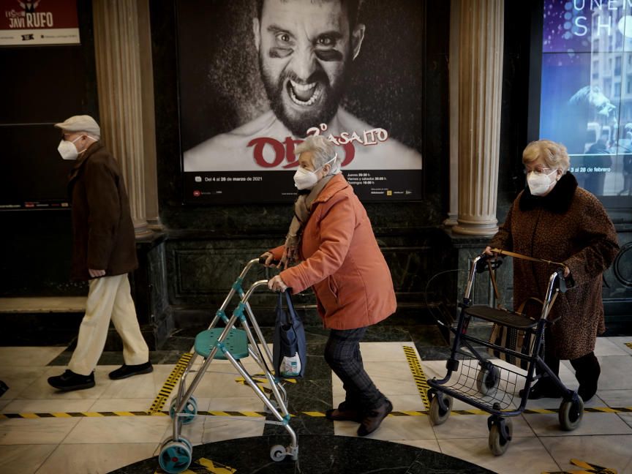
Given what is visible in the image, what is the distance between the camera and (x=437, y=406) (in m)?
3.81

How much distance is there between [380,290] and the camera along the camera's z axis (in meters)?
3.50

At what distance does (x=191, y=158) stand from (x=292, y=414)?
8.32 feet

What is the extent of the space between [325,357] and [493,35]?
9.78 ft

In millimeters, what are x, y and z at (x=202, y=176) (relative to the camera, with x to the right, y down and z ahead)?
(-1003, -533, 5542)

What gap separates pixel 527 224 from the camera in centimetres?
383

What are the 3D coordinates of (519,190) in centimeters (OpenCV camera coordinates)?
(178, -41, 546)

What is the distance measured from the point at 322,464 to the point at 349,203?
1441mm

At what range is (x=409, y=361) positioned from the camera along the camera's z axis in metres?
4.90

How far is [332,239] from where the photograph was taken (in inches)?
130

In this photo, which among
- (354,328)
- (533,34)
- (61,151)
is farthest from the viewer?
(533,34)

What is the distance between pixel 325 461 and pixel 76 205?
7.89 ft

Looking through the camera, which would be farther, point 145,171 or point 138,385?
point 145,171

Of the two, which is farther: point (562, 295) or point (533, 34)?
point (533, 34)

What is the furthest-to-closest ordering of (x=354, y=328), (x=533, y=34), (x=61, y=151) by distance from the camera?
(x=533, y=34), (x=61, y=151), (x=354, y=328)

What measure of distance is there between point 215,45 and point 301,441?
11.1ft

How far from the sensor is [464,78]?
5.09m

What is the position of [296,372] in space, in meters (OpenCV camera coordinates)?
(-0.10, 0.71, 3.27)

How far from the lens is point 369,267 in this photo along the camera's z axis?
3.46 metres

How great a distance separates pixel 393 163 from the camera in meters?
5.55

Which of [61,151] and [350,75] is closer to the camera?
[61,151]

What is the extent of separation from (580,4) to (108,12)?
3.89 metres

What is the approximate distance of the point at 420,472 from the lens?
3.37 m
